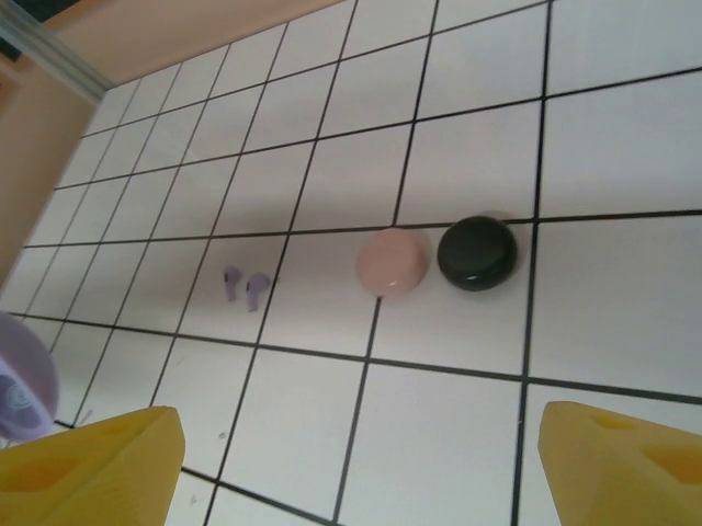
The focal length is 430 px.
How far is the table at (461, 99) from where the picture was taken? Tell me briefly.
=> Close to 345 millimetres.
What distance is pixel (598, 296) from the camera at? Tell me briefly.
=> Pixel (598, 296) sits about 238 millimetres away.
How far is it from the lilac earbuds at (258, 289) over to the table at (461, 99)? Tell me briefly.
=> 226 millimetres or so.
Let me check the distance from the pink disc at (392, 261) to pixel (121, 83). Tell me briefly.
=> Roughly 696 millimetres.
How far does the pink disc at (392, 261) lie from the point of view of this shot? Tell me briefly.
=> The depth is 289 millimetres.
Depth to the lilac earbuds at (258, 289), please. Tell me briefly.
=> It's about 359 millimetres away.
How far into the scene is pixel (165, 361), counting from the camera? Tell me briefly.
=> About 387 millimetres.
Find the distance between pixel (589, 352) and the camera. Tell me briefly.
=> I'd say 229 millimetres.
